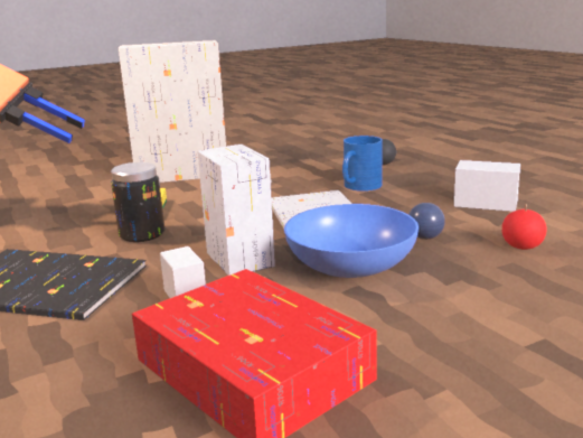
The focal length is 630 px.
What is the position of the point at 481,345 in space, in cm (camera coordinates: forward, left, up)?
(68.9, -20.7, -13.8)

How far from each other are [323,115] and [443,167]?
65.1 cm

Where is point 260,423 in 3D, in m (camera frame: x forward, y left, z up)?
(0.536, 0.026, -0.173)

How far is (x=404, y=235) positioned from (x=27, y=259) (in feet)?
1.831

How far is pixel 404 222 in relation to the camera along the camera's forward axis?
91.3 cm

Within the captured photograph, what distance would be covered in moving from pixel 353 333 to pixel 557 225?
54.4 centimetres

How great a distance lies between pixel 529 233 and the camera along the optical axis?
890 millimetres

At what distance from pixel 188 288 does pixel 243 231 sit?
11.7 cm

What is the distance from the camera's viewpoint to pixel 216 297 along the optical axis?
2.286 ft

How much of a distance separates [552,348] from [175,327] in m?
0.400

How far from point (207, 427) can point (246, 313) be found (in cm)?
12.5

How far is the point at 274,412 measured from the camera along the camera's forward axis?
0.546m

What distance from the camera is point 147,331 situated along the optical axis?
653 millimetres

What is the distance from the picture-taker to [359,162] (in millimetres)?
1194

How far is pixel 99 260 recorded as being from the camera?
930 mm

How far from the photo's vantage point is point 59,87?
2.729 metres

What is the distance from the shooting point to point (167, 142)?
129.9cm

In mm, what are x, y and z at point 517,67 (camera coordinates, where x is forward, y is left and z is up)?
(2743, -990, 662)
